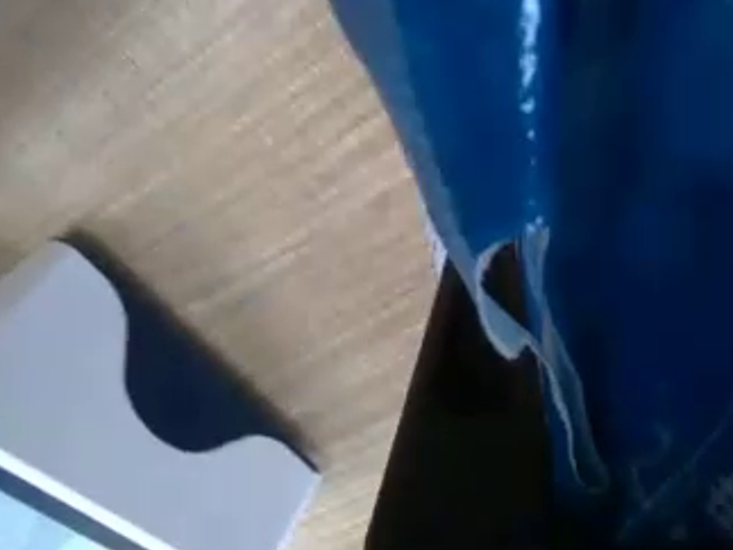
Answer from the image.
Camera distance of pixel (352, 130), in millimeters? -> 176 mm.
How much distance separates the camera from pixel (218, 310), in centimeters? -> Roughly 21.7 cm from the viewpoint.
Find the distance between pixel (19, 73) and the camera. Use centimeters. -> Looks like 19.3 cm.
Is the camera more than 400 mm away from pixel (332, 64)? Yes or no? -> No.
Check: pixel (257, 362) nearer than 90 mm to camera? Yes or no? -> No.
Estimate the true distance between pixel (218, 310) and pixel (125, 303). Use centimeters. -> ~2.8 cm
